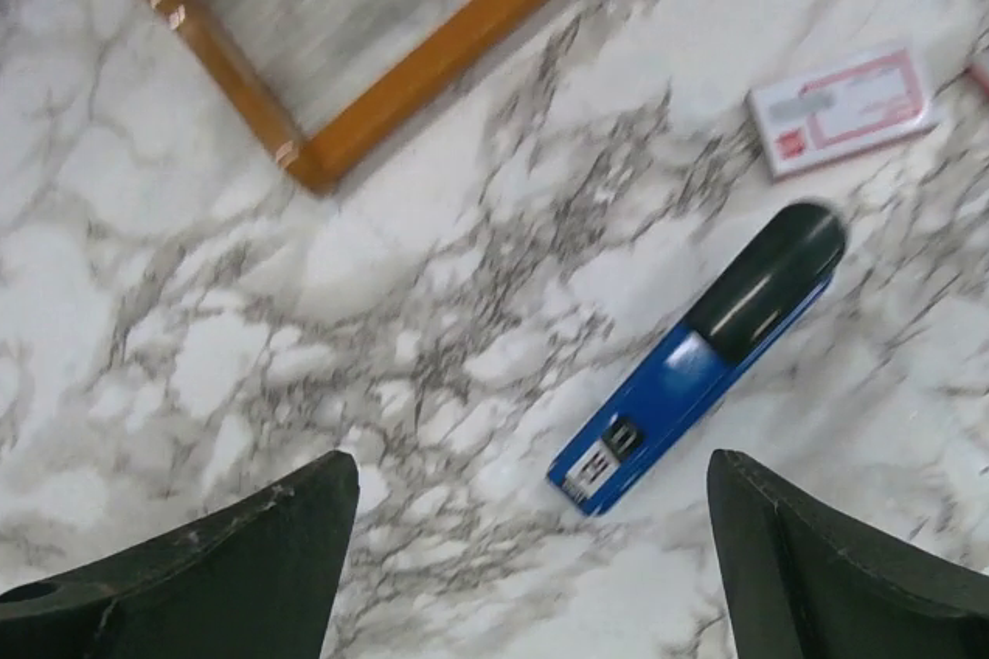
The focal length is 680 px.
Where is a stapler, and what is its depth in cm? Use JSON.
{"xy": [773, 278], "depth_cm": 23.2}
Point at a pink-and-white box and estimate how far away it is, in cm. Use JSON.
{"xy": [848, 108], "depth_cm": 27.6}
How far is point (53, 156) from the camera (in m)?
0.343
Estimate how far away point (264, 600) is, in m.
0.100
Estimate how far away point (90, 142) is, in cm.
34.0
